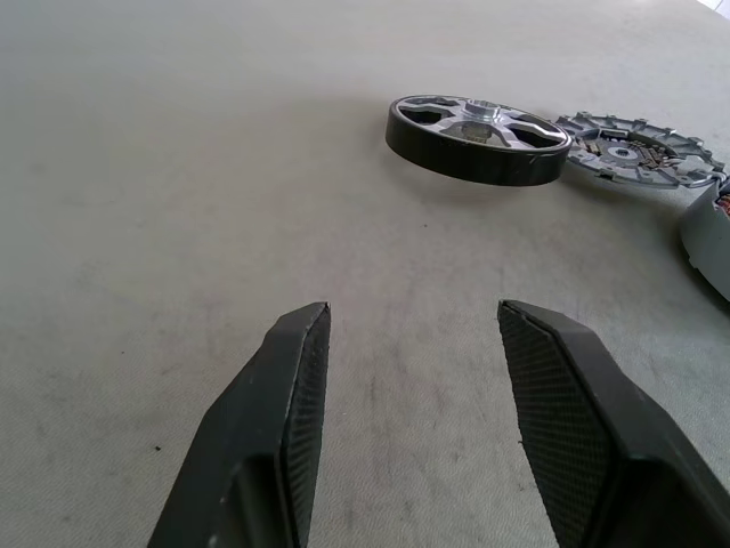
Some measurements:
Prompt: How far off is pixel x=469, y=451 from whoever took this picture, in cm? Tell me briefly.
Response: From the lens, pixel x=469, y=451 is about 13.6 cm away.

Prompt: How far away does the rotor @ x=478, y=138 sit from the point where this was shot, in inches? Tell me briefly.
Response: Along the camera's viewing axis, the rotor @ x=478, y=138 is 7.9 in out.

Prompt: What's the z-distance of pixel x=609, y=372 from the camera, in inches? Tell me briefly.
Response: The depth of pixel x=609, y=372 is 2.7 in.

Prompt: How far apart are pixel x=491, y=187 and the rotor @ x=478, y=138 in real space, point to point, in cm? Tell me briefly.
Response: The straight-line distance between pixel x=491, y=187 and the rotor @ x=478, y=138 is 3.2 cm.

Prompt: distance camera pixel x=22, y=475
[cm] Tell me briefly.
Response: In this image, the depth of pixel x=22, y=475 is roughly 10.8 cm.

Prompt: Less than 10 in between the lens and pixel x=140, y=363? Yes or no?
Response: Yes.

